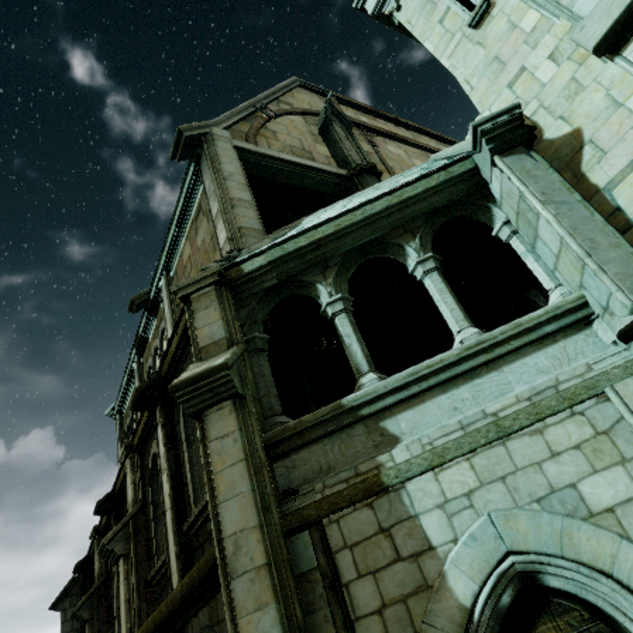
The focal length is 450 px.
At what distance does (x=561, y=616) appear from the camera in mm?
3827

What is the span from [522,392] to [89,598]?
12642 millimetres

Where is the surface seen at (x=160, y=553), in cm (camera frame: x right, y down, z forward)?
(-274, 415, 836)

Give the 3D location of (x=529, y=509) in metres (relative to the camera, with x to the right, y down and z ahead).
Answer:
(1.99, 1.79, 4.16)

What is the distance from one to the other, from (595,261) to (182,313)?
5.73 metres

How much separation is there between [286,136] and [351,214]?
783cm

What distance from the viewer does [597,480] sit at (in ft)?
13.4

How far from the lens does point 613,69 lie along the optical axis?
5.26 meters

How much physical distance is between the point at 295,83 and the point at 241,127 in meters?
5.08

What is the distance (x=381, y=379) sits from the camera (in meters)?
5.54

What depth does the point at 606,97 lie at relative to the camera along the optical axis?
5314 mm

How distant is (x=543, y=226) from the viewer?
520 cm

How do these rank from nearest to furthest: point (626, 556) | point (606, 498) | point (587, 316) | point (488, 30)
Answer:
1. point (626, 556)
2. point (606, 498)
3. point (587, 316)
4. point (488, 30)

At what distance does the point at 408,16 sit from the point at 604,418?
342 inches

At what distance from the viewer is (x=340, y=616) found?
4.20m

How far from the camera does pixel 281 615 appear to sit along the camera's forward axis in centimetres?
416

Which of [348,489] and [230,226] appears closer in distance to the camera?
[348,489]

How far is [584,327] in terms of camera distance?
196 inches

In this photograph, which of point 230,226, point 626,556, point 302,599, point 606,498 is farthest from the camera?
point 230,226

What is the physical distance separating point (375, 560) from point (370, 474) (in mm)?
781

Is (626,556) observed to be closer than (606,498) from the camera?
Yes

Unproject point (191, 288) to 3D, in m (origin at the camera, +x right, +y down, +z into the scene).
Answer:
(-1.79, -0.42, 6.61)

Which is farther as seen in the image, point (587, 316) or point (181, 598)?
point (181, 598)
